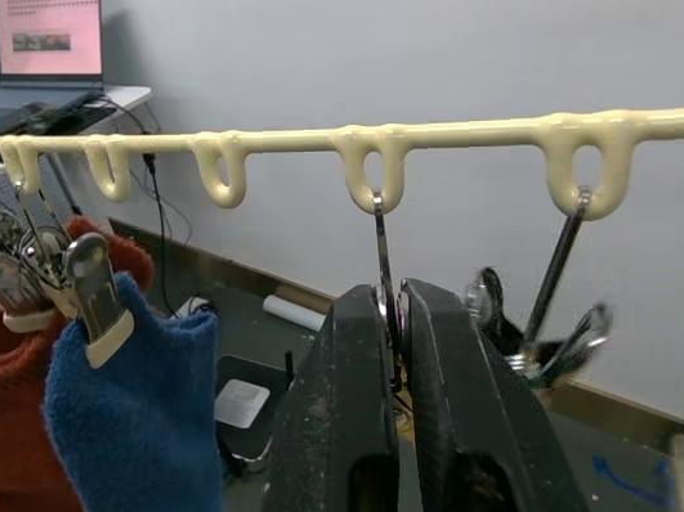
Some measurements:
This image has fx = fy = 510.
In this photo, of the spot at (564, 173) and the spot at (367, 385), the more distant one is the spot at (564, 173).
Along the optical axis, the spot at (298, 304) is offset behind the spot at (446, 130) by 46.8 inches.
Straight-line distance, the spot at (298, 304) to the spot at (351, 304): 48.4 inches.
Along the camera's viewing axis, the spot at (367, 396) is 2.6 inches out.
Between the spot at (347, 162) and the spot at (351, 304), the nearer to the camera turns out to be the spot at (351, 304).
